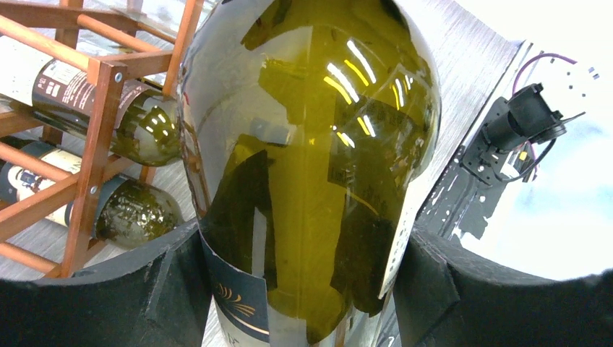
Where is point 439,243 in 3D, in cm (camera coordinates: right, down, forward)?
(4.2, 2.1, 9.7)

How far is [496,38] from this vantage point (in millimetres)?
702

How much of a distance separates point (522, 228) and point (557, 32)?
455 millimetres

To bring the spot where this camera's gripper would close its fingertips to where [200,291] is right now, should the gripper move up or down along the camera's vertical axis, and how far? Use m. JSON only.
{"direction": "down", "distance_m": 0.025}

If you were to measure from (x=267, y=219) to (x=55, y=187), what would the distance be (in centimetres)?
25.9

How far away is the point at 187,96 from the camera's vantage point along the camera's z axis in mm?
77

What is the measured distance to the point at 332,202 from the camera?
7.1 centimetres

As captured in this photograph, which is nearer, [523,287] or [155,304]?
[523,287]

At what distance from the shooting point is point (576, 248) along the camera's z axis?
21.61 inches

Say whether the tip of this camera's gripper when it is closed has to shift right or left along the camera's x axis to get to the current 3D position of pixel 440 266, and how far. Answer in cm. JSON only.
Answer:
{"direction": "right", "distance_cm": 3.7}

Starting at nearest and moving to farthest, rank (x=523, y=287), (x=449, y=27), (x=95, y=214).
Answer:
(x=523, y=287)
(x=95, y=214)
(x=449, y=27)

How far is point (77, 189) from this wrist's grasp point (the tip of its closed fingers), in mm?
225

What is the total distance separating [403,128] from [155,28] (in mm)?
441

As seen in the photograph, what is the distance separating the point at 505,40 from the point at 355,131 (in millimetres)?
835

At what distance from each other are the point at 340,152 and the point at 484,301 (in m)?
0.041

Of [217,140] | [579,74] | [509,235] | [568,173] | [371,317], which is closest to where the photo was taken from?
[217,140]

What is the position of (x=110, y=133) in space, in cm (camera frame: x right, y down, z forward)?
(-16.6, -3.6, 26.4)

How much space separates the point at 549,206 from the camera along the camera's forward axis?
56.8 cm

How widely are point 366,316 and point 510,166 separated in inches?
23.48

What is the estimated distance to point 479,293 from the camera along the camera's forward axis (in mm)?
62

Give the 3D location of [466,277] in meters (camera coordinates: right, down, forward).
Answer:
(0.035, 0.022, 0.068)

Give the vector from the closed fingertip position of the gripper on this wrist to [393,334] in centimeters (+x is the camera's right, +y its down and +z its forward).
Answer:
(12.5, 20.4, 28.5)

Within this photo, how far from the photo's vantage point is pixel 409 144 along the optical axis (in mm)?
73

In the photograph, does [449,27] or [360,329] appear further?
[449,27]

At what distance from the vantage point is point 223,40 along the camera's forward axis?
73 mm

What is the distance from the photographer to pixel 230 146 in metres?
0.070

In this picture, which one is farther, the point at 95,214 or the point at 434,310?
the point at 95,214
